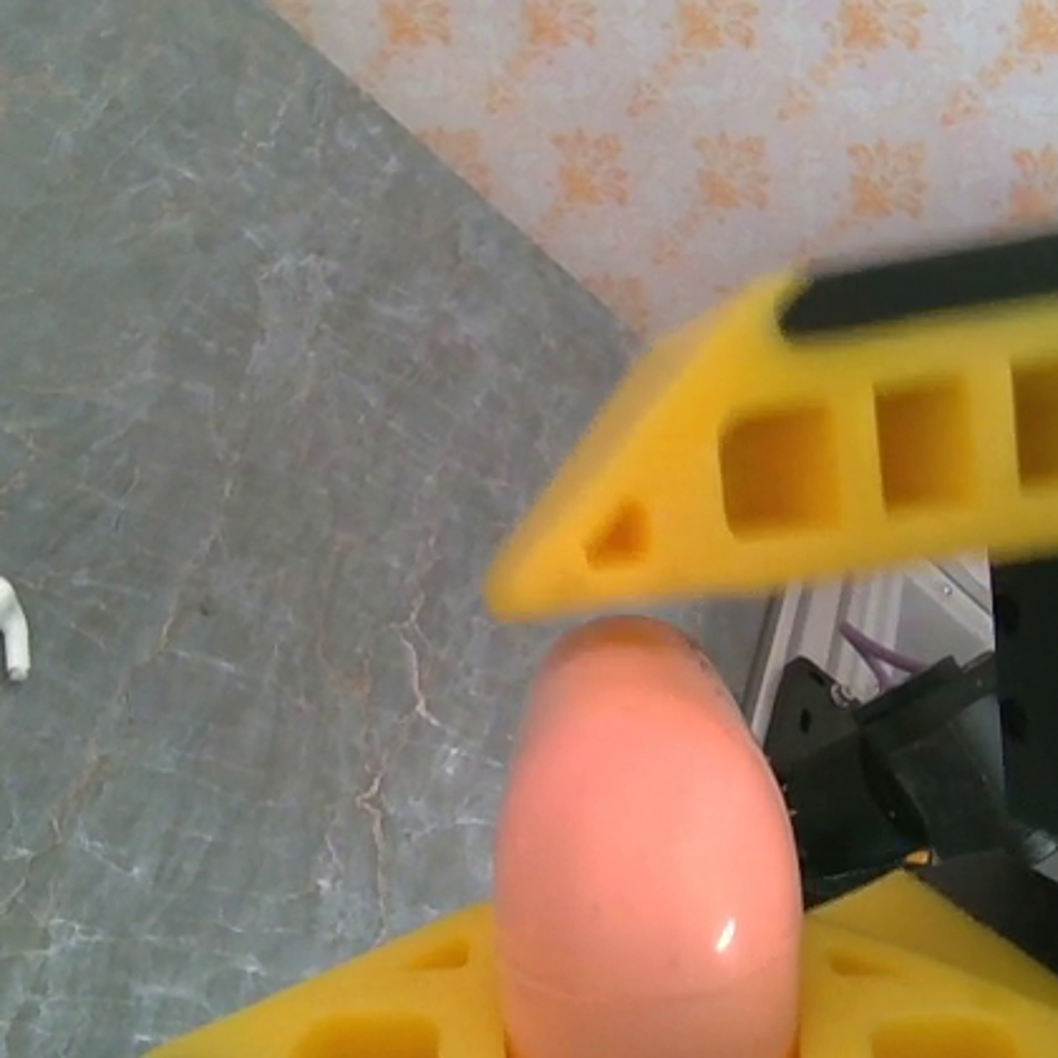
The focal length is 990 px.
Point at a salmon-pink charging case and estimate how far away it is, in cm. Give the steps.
Location: (651, 898)
Opposite edges: (494, 908), (802, 908)
Size in pixels = 802 - 494 = 308 px
Physical size ≈ 2.0 cm
Depth = focal length · physical size / size in pixels = 990 · 2.0 / 308 = 6.4 cm
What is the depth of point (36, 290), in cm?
38.1
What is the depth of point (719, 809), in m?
0.065
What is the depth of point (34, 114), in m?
0.424
